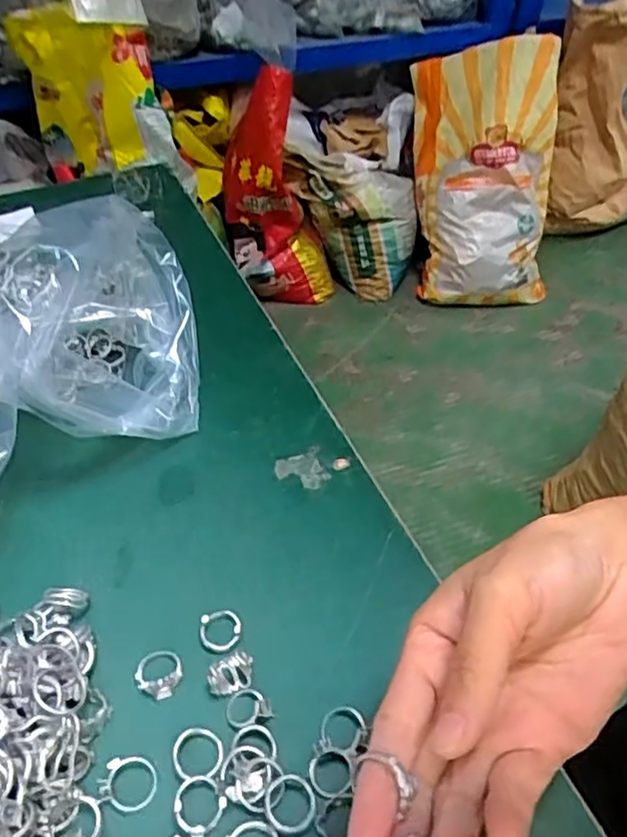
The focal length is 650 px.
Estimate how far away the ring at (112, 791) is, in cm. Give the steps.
Edge pixels: (99, 785), (157, 785)
Real size ≈ 2.5 cm
Size in pixels = 157 - 99 = 58 px
Distance = focal length × real size / size in pixels = 650 × 2.5 / 58 = 28.0 cm
